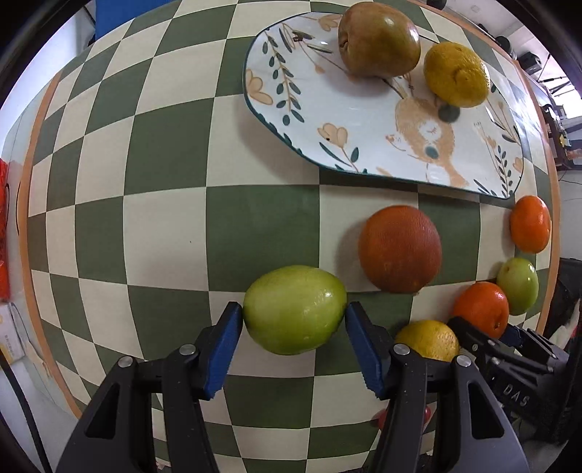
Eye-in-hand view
Q: What's the distance to the floral plate at (344, 122) from the camera position? Answer in mm.
A: 137
Q: Do you know how wide the green apple at (294, 307) is? Answer in mm.
A: 55
Q: What's the distance from my viewpoint to the smaller yellow citrus at (431, 339)? Answer in mm.
A: 121
